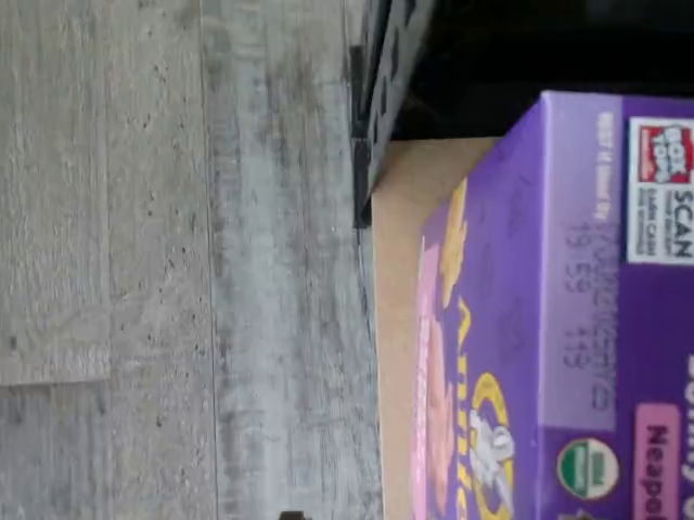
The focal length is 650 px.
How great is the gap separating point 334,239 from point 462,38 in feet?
0.561

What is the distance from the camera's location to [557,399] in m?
0.109

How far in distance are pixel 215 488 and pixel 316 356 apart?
3.60 inches

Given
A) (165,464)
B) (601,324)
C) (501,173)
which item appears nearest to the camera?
(601,324)

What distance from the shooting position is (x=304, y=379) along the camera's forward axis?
1.237 ft

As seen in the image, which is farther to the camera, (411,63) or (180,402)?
(180,402)

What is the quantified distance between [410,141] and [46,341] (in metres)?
0.231

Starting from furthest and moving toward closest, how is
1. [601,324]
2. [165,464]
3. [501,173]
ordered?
[165,464], [501,173], [601,324]

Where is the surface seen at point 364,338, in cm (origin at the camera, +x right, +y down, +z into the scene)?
(0.5, 3.9, 38.2)

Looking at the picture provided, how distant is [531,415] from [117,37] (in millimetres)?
360

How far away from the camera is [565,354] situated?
0.110m

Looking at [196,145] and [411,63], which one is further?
[196,145]

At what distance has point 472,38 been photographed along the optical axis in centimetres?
23.8

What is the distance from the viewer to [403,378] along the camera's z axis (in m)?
0.309

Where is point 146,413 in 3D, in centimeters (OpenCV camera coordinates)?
(-11.8, 8.0, 36.9)

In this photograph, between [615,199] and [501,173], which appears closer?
[615,199]

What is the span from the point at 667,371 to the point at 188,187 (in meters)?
0.318

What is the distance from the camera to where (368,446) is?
377 millimetres

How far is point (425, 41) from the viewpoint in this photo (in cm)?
14.3

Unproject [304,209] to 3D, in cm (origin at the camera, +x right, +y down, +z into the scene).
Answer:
(-3.1, -3.7, 38.5)

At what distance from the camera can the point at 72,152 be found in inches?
14.93

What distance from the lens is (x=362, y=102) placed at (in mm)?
349
